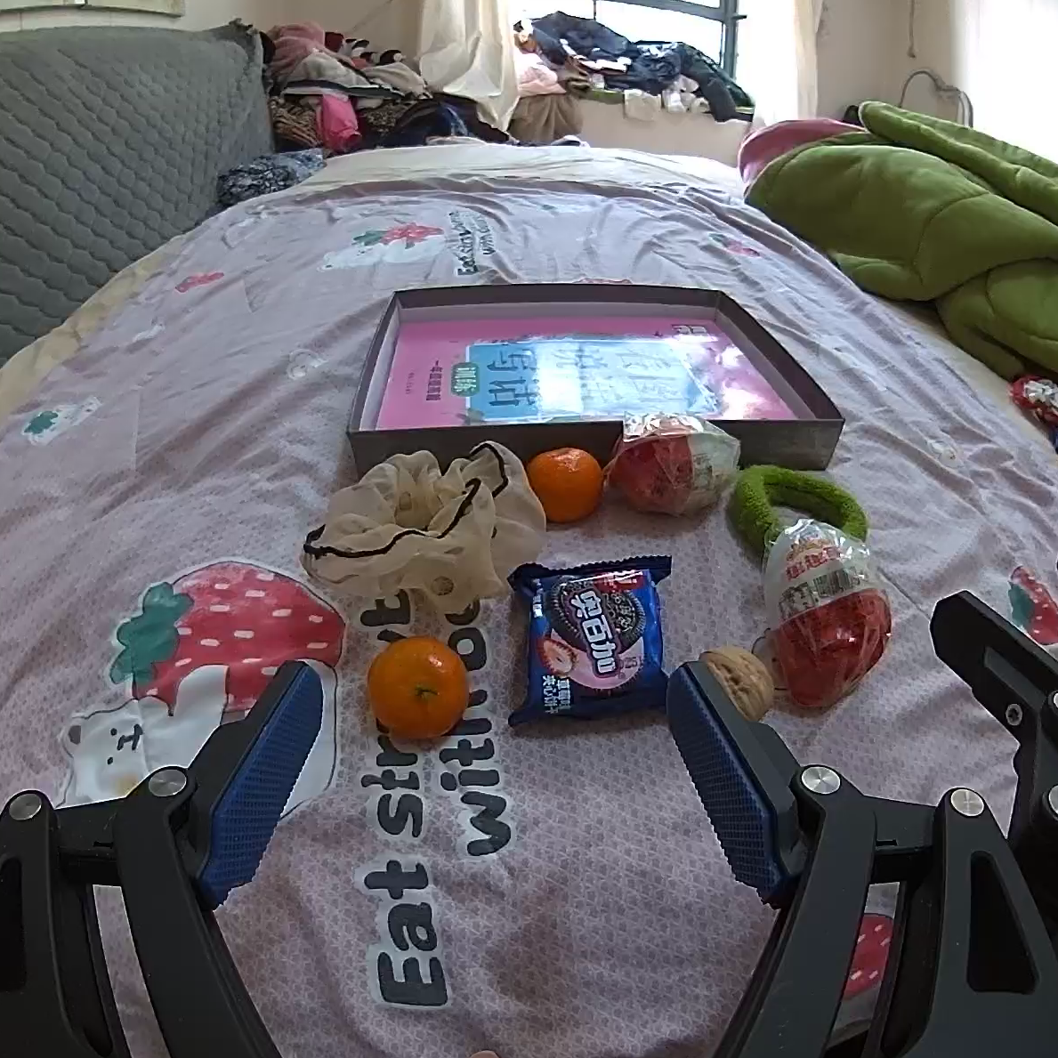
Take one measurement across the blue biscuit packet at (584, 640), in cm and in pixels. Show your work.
Real size ≈ 5.1 cm
Edges: (529, 640), (662, 640)
Size in pixels = 662 − 529 = 133 px
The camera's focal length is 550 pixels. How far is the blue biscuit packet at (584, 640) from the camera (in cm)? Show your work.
Depth = focal length × real size / size in pixels = 550 × 5.1 / 133 = 21.1 cm
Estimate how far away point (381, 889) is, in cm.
15.2
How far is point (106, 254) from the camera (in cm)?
69.7
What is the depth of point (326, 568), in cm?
19.9
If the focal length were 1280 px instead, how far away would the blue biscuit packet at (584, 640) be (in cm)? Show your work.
Depth = focal length × real size / size in pixels = 1280 × 5.1 / 133 = 49.1 cm
